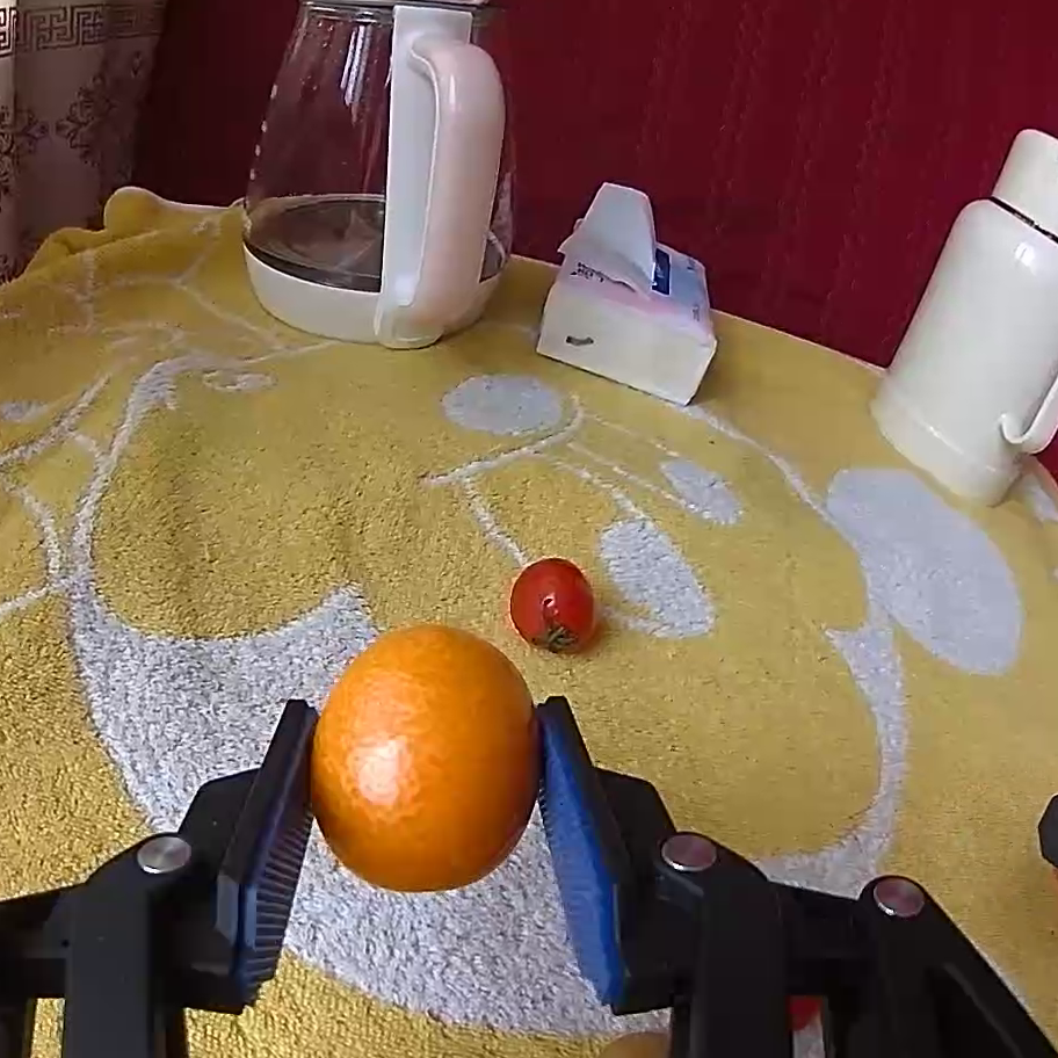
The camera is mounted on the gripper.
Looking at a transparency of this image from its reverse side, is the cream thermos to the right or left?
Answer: Left.
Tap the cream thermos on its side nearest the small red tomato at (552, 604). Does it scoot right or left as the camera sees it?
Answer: Right.
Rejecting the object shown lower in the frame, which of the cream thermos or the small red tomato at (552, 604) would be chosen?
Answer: The cream thermos.
